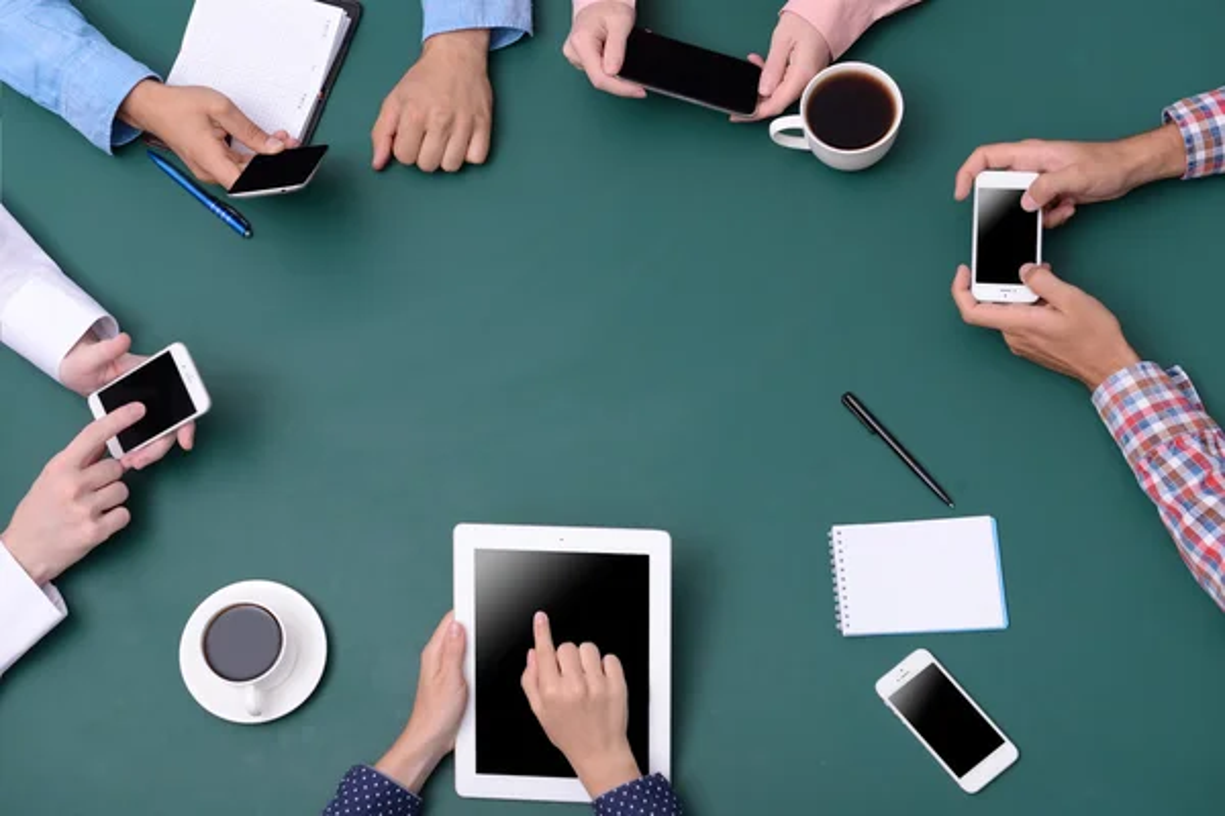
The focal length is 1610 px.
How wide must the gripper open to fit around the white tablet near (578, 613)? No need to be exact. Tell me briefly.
Edge to edge, the white tablet near (578, 613) spans 0.2 m.

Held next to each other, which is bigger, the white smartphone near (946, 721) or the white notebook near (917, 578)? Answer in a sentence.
Between the white smartphone near (946, 721) and the white notebook near (917, 578), the one that would be longer end to end is the white notebook.

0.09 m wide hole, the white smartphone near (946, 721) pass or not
yep

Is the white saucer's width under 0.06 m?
nope

